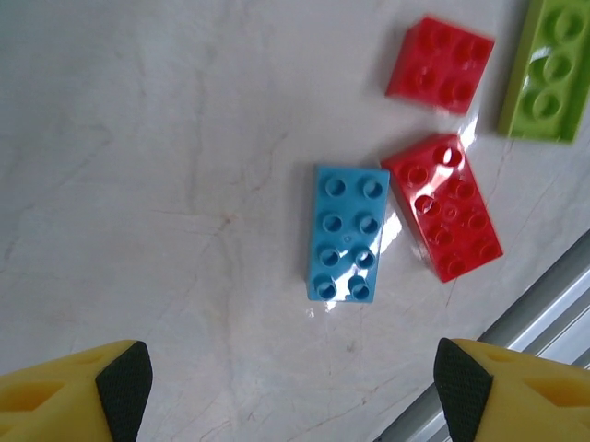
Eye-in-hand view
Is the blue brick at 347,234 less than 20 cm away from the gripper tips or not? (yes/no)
Yes.
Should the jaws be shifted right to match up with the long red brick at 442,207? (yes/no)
Yes.
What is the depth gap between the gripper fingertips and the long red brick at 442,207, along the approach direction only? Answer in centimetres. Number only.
8.0
